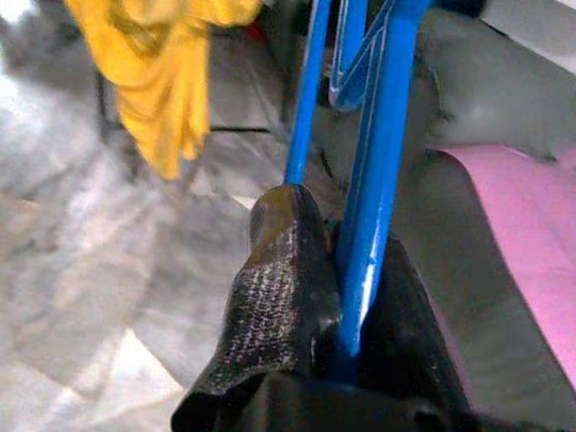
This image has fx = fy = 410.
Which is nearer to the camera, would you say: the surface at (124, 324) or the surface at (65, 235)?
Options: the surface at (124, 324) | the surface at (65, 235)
the surface at (124, 324)
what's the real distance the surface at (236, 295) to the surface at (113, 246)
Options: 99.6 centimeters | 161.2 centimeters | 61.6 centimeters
99.6 centimeters
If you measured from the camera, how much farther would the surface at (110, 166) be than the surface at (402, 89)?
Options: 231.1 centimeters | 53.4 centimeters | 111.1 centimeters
111.1 centimeters
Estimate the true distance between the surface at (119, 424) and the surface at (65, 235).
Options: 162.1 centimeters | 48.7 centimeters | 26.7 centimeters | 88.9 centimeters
48.7 centimeters
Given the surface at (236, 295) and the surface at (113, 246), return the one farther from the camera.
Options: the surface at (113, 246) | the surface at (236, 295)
the surface at (113, 246)
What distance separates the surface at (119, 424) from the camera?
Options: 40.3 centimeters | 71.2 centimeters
71.2 centimeters
